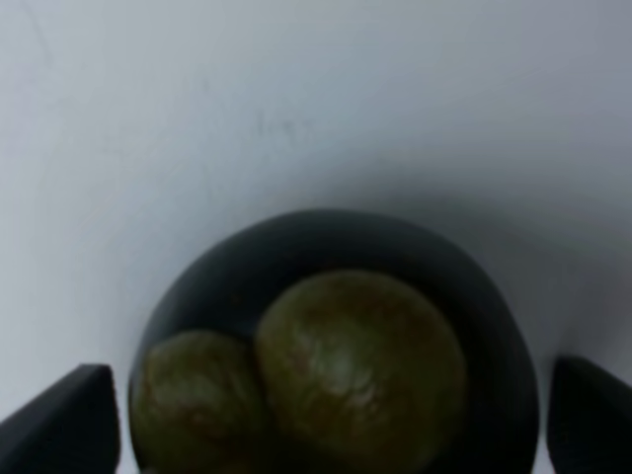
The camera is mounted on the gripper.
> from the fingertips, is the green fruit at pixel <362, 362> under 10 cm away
Yes
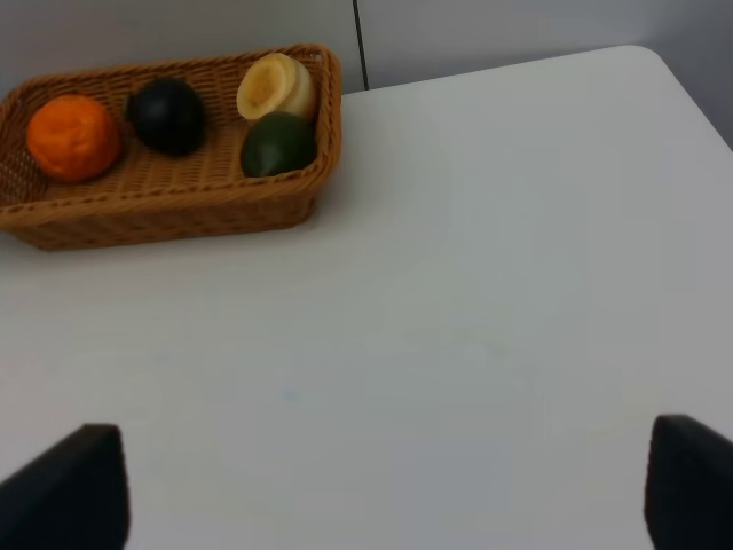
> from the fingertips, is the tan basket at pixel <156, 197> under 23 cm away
No
